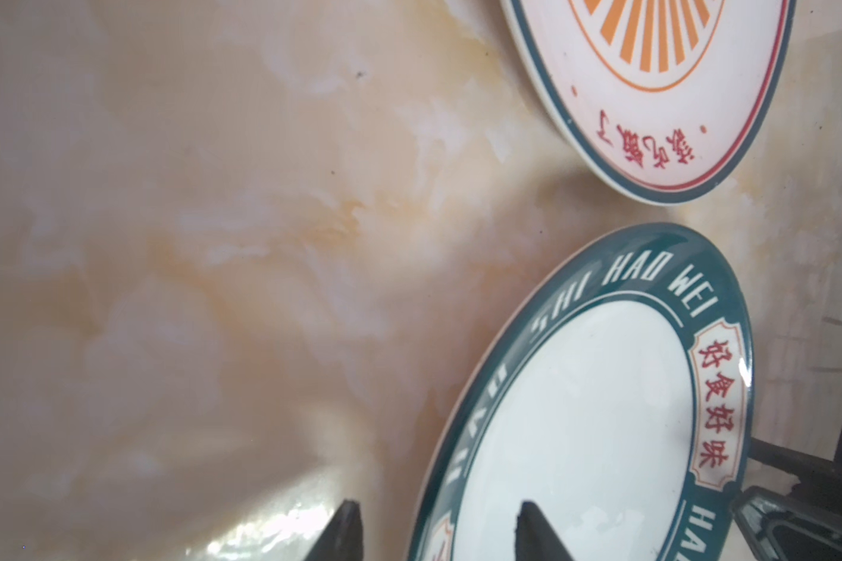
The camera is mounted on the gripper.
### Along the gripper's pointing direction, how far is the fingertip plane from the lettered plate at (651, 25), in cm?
Approximately 11.0 cm.

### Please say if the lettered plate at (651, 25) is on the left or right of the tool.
Right.

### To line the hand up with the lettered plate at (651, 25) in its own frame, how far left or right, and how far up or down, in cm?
Right: 8.1 cm, up: 10.5 cm.

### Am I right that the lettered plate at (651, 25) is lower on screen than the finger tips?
No.

